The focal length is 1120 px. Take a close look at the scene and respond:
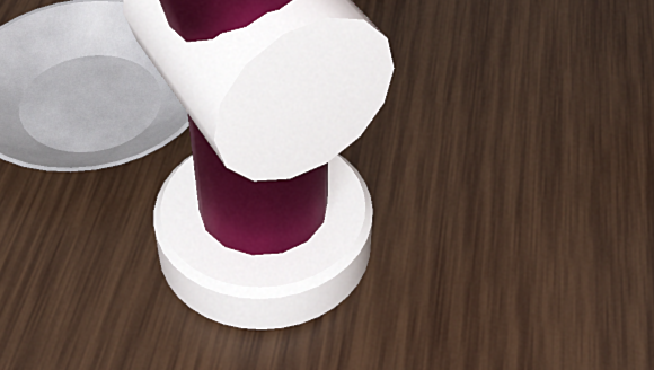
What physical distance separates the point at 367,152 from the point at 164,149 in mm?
123

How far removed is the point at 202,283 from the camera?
1.871ft

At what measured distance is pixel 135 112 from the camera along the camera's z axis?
2.273 feet

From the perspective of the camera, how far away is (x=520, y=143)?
683 mm

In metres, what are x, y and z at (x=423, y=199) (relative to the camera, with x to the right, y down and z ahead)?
(0.056, 0.008, 0.652)

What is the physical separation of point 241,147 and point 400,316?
16.1cm

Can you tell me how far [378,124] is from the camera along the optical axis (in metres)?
0.693

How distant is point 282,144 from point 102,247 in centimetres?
17.4

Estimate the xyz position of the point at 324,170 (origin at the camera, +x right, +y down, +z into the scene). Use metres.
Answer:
(-0.001, -0.007, 0.563)

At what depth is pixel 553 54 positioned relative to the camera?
73.9 cm

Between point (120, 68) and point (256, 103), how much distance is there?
273 millimetres

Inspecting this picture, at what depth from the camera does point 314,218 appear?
579 millimetres

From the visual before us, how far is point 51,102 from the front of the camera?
69.8 centimetres

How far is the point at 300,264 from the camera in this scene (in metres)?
0.575

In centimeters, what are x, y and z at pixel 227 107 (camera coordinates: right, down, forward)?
(-4.1, -3.2, 46.3)

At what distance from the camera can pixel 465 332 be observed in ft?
1.935
